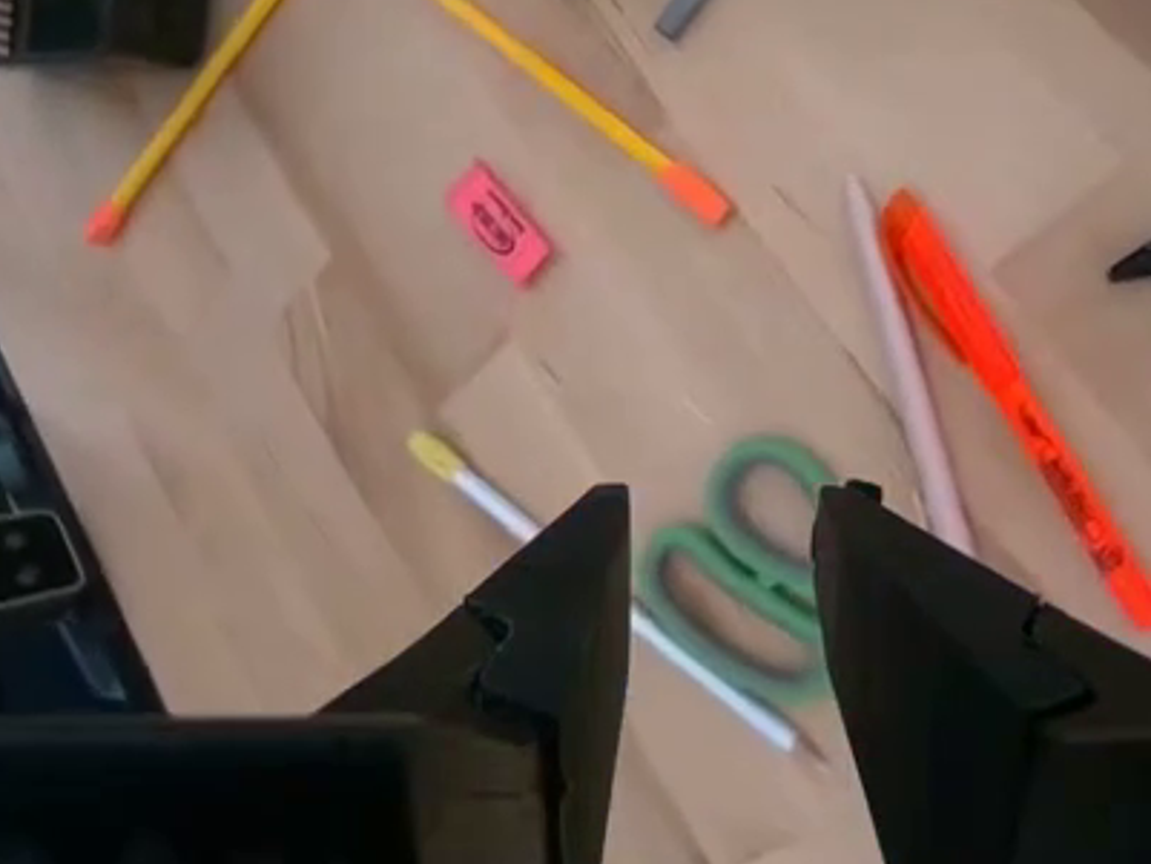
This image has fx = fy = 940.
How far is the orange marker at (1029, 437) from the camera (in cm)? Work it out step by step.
Actual size ≈ 13.6 cm
Opposite edges: (888, 205), (1145, 627)
Size in the image = √((1145 − 888)² + (627 − 205)²) = 494 px
Distance = focal length × actual size ÷ size in the image = 940 × 13.6 ÷ 494 = 25.9 cm
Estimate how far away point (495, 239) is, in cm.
33.5
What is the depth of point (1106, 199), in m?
0.258
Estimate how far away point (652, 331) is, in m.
0.315
